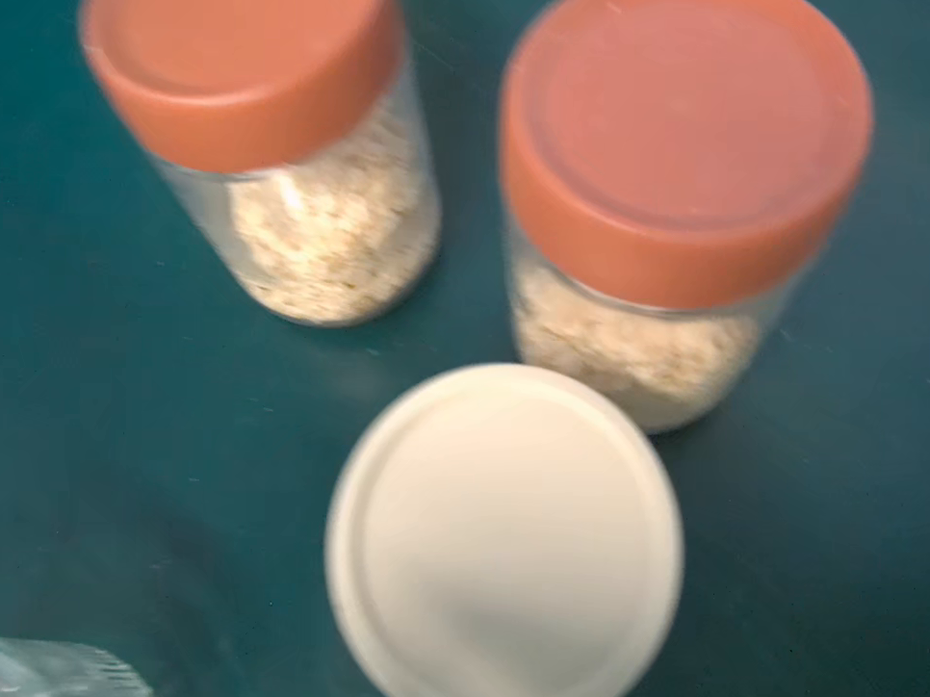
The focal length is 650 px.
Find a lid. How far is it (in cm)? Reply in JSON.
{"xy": [688, 94], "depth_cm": 14.4}
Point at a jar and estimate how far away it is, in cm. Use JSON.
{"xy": [245, 42], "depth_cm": 16.1}
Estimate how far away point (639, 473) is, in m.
0.151
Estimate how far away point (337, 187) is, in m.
0.192
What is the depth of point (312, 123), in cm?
16.8
